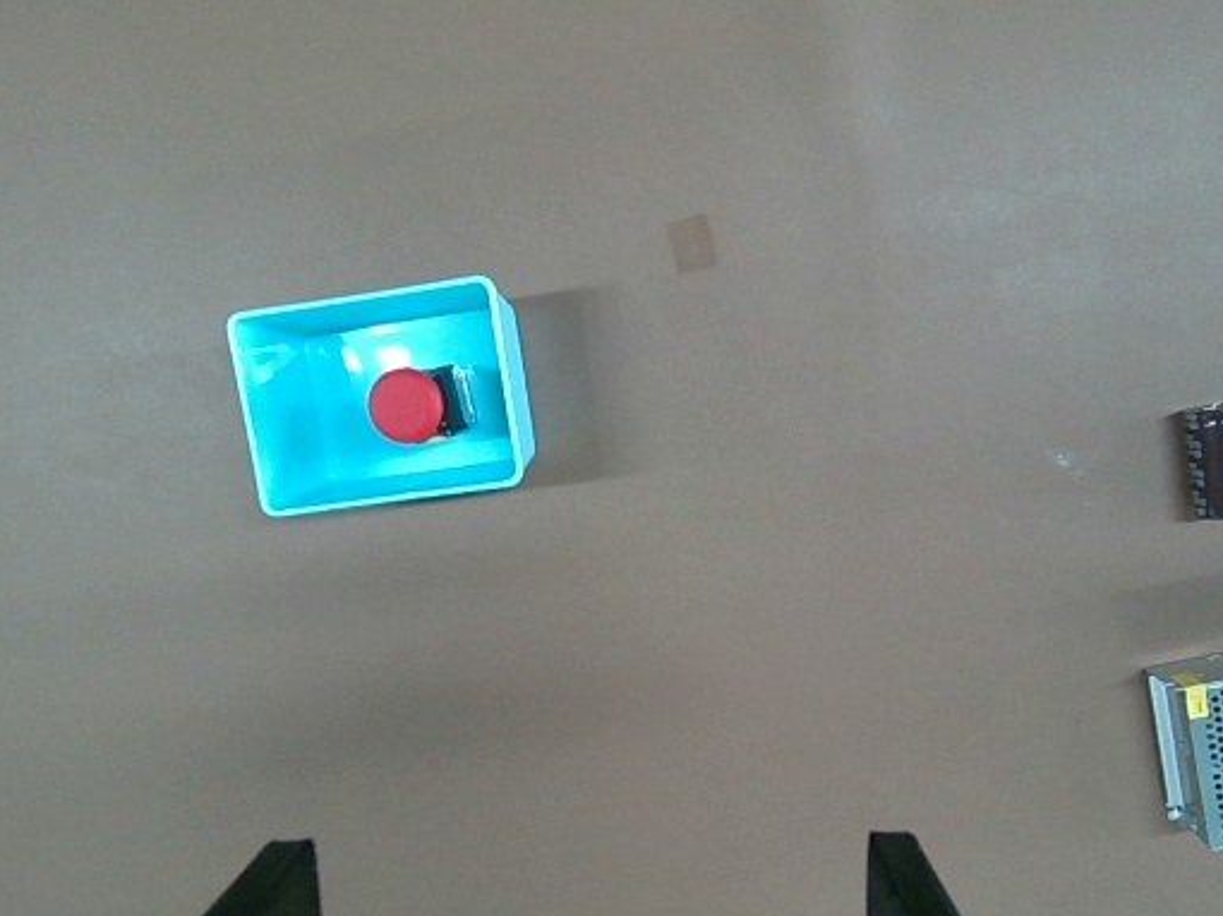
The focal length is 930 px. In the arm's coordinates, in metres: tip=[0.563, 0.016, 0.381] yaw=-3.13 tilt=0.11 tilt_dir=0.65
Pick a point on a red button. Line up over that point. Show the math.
Red button: pixel (406, 411)
Where the gripper would land: (697, 510)
Error right in the image ~ -0.149 m
Error up in the image ~ 0.065 m
Image right, in the arm's axes = (cos(yaw), sin(yaw)) = (cos(-3.13), sin(-3.13)) = (-1.000, -0.012)
Image up, in the arm's axes = (-sin(yaw), cos(yaw)) = (0.012, -1.000)
Move = error right * image right + error up * image up = -0.149 * (-1.000, -0.012) + 0.065 * (0.012, -1.000) = (0.150, -0.063) m
New position = tip + move = (0.563, 0.016) + (0.150, -0.063) = (0.713, -0.047) m
Length of the move = sqrt(0.150**2 + (-0.063)**2) = 0.163 m
Lined up before the move (within 0.02 m)? 0.163 >= 0.02, so no
